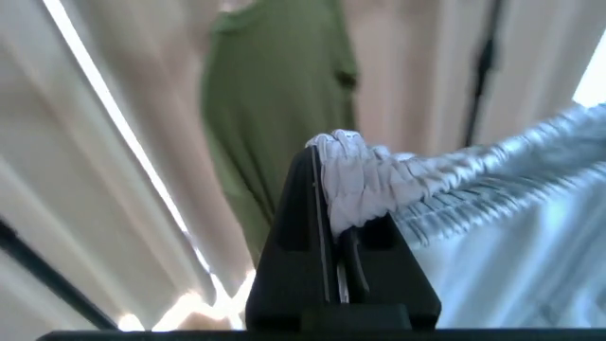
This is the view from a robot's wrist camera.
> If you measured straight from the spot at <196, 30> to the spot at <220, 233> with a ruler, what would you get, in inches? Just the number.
19.2
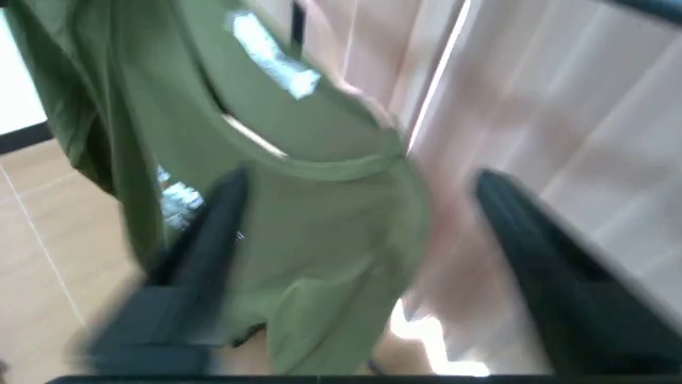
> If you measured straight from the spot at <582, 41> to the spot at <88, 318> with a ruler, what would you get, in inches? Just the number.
51.1
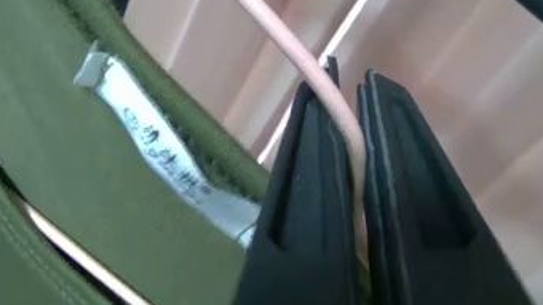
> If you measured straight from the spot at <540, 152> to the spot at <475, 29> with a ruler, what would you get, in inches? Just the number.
5.3
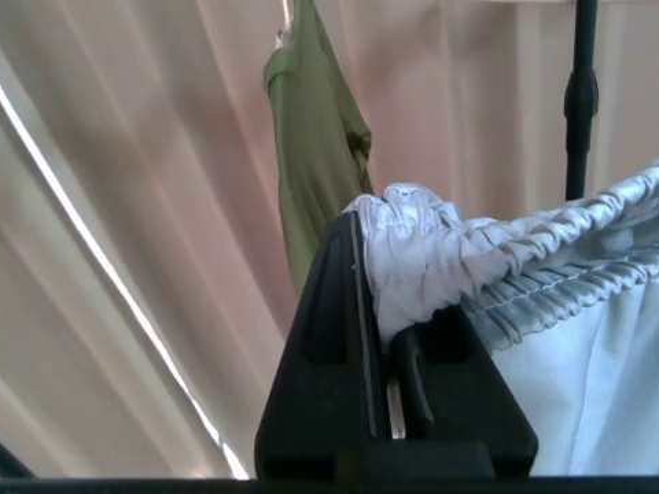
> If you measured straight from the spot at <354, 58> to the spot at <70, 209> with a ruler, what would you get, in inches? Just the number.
16.9
